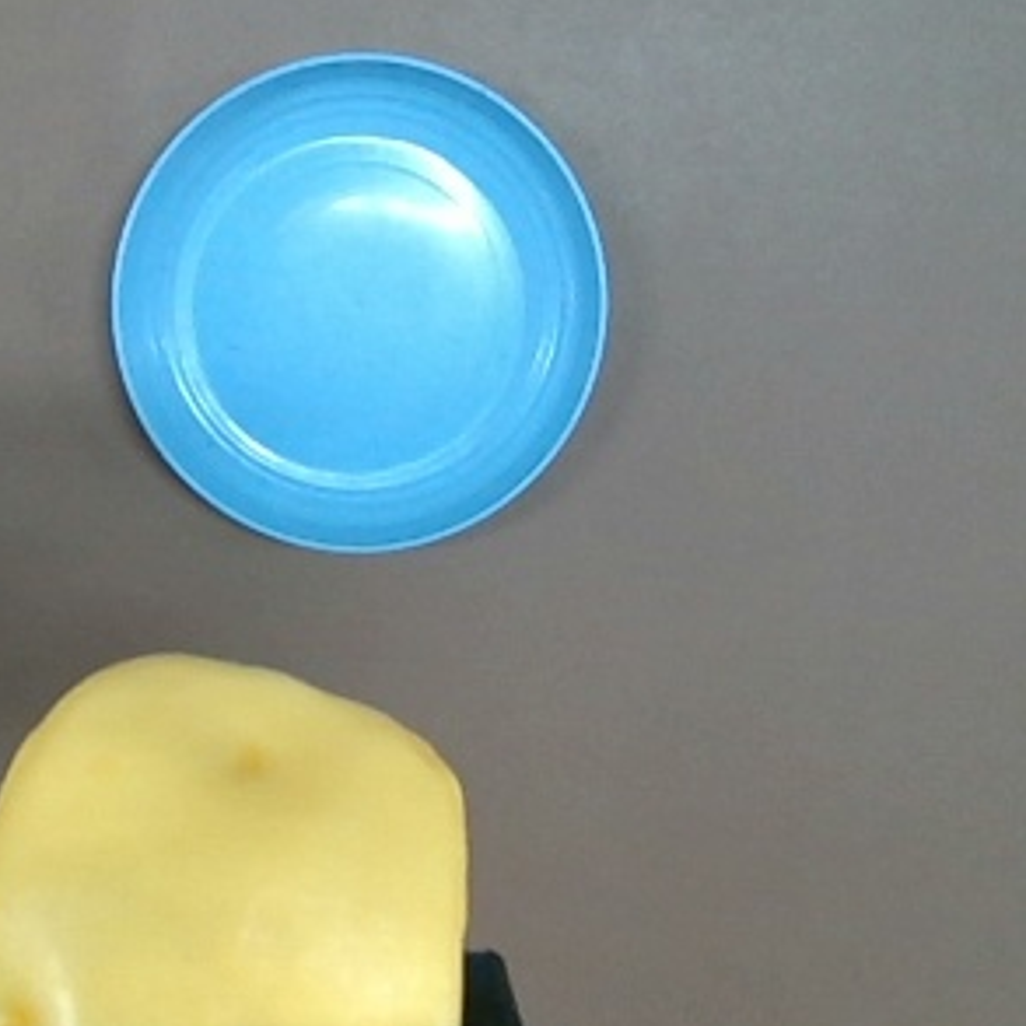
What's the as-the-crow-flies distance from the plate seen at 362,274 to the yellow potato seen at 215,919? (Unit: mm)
I'd say 448 mm.
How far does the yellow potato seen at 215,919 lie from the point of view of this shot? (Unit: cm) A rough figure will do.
The depth is 13 cm.
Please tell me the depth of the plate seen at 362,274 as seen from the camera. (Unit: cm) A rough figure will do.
Roughly 55 cm from the viewpoint.
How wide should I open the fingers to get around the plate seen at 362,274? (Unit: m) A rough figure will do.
My estimate is 0.20 m.
